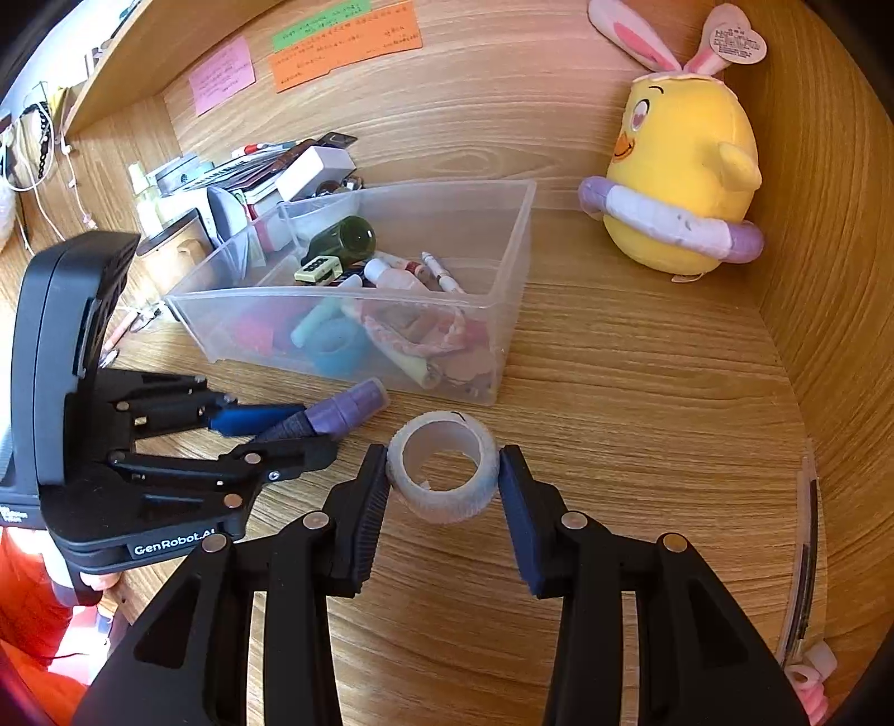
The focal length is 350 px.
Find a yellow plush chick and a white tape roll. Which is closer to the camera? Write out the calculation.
Yellow plush chick: pixel (684, 149), depth ≈ 14.6 cm
White tape roll: pixel (436, 432), depth ≈ 12.4 cm
Depths: 12.4 < 14.6
Closer: white tape roll
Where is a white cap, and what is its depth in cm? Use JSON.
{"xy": [377, 266], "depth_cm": 26.7}
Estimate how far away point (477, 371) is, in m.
0.166
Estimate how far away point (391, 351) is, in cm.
17.4
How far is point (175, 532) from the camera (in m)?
0.078
